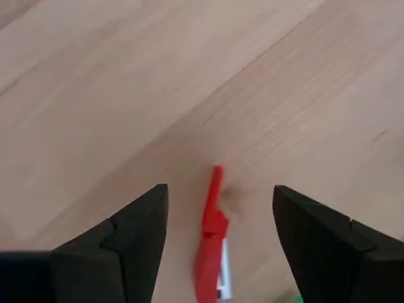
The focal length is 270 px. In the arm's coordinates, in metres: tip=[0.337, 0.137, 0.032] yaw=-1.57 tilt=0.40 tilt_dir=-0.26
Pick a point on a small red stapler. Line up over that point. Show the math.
Small red stapler: pixel (211, 238)
Spot straight below the gripper: (209, 187)
Error right in the image: about 0.001 m
Error up in the image: about -0.026 m
Image right, in the arm's axes = (cos(yaw), sin(yaw)) = (cos(-1.57), sin(-1.57)) = (0.001, -1.000)
Image up, in the arm's axes = (-sin(yaw), cos(yaw)) = (1.000, 0.001)
Move = error right * image right + error up * image up = 0.001 * (0.001, -1.000) + (-0.026) * (1.000, 0.001) = (-0.026, -0.001) m
New position = tip + move = (0.337, 0.137) + (-0.026, -0.001) = (0.311, 0.136) m
Distance to move = sqrt((-0.026)^2 + (-0.001)^2) = 0.026 m
Lined up before moving (within 0.02 m)? 0.026 >= 0.02, so no
